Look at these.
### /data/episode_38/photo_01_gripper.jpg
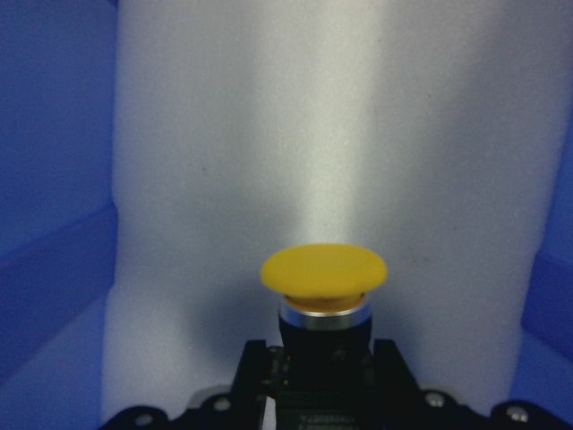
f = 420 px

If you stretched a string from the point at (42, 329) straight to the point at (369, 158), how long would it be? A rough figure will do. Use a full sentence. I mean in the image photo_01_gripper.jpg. The distance separating the point at (42, 329) and the point at (369, 158) is roughly 124 mm.
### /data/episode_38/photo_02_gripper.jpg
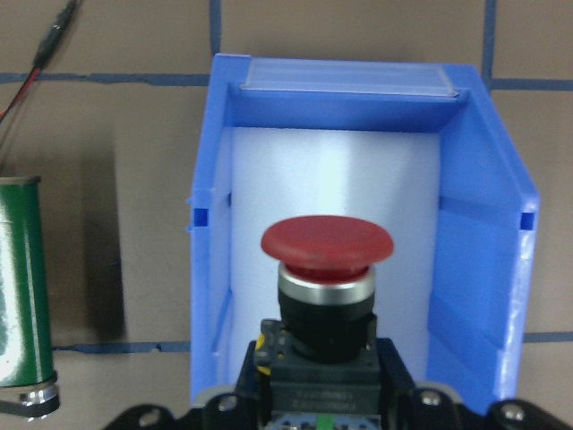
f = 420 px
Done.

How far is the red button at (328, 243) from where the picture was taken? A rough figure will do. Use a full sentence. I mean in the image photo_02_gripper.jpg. The distance between the lens and the red button at (328, 243) is 126 mm.
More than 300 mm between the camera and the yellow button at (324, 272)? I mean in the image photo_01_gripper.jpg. no
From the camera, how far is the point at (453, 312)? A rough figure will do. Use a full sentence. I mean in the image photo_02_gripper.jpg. The estimated depth of the point at (453, 312) from the camera is 322 mm.
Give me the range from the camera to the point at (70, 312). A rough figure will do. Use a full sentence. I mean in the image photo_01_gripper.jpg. Measured from the camera, the point at (70, 312) is 132 mm away.
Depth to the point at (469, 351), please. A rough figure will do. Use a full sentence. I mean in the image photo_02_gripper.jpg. The point at (469, 351) appears at a camera distance of 299 mm.
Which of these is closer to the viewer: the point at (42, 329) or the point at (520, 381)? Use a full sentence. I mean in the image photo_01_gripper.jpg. From the camera's viewpoint, the closer of the point at (42, 329) and the point at (520, 381) is the point at (42, 329).
